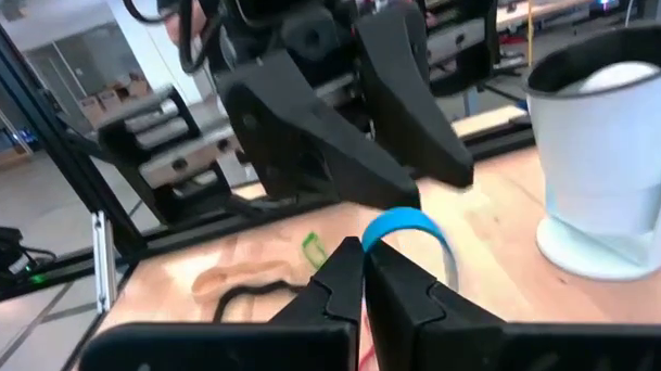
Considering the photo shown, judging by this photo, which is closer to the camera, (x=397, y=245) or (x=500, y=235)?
(x=500, y=235)

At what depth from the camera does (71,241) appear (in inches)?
112.66

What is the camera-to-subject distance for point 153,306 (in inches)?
18.65

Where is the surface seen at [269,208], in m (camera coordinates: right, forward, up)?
(-0.100, 0.572, -0.038)

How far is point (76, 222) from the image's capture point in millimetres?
3181

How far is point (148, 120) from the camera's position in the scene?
141 millimetres

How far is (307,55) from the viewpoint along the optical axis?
0.153 meters

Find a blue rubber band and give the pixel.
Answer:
[406, 226]

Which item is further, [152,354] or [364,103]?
[364,103]

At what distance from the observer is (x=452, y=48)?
0.177 metres

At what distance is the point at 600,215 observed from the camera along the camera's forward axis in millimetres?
298

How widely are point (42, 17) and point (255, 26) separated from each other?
5636 mm

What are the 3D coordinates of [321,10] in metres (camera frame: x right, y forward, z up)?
(-0.004, 0.152, 0.076)

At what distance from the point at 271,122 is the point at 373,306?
0.076 m

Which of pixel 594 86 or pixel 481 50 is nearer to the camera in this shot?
pixel 481 50

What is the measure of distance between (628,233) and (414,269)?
31.9cm

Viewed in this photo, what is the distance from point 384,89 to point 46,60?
18.896ft

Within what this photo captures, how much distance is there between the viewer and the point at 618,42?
29.1 centimetres
